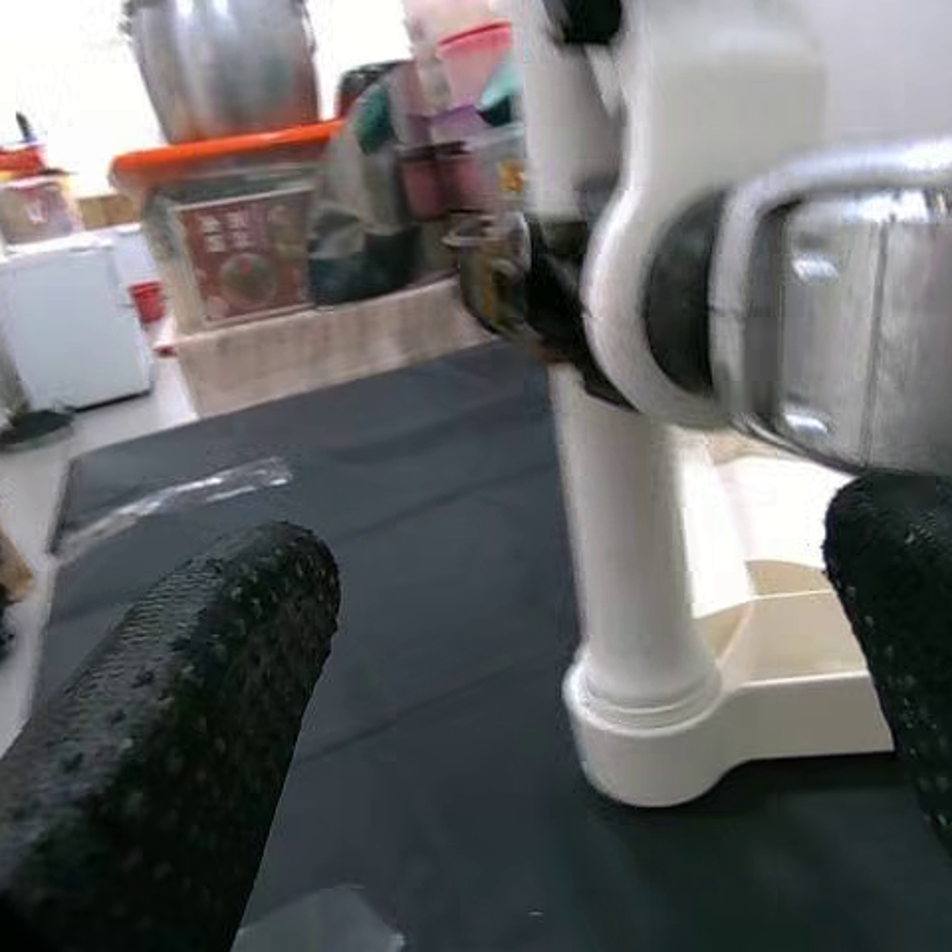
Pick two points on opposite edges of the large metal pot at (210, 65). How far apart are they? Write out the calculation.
Real size ~ 24.6 cm
Endpoints: (141, 72), (309, 56)
Size in pixels = sqrt((309 - 141)**2 + (72 - 56)**2) = 169 px
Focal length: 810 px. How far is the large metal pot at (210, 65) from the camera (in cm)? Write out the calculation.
Depth = focal length * real size / size in pixels = 810 * 24.6 / 169 = 117.9 cm
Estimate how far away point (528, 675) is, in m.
0.341
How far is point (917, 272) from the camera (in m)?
0.119
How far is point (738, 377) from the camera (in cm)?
14.9
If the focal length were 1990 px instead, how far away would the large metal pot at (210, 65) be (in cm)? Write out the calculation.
Depth = focal length * real size / size in pixels = 1990 * 24.6 / 169 = 289.7 cm
